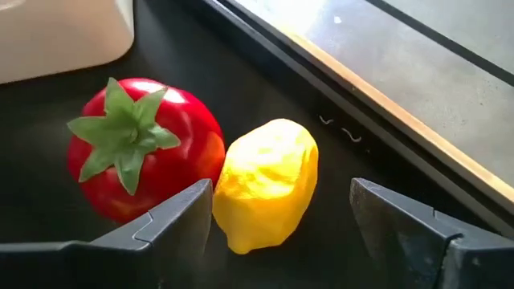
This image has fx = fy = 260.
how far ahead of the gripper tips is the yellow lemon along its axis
approx. 0.3in
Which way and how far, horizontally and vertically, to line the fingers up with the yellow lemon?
0.3in left, then 0.0in up
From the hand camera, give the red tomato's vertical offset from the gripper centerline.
0.6in up
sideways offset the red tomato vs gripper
2.2in left
